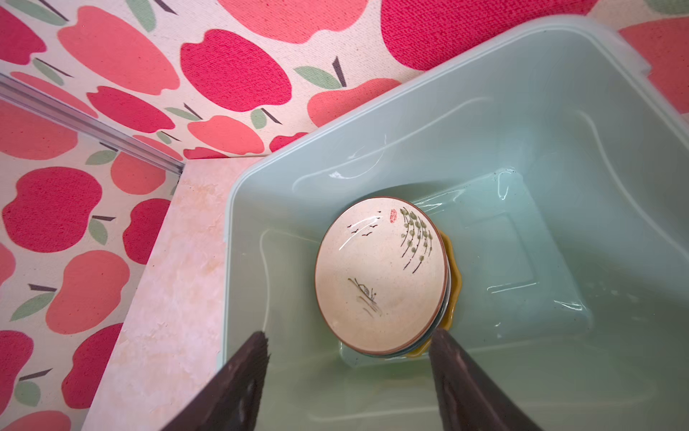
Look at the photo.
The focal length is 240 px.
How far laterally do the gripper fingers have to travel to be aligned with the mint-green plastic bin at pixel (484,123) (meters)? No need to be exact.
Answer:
0.15 meters right
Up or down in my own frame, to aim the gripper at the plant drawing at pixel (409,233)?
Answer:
Down
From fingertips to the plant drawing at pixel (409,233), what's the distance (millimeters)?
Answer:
~234 millimeters
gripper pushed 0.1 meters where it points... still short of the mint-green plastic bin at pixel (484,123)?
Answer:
Yep
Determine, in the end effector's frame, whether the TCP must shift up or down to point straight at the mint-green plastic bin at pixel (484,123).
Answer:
Up
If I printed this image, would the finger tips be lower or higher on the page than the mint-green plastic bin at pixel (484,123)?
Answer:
Lower
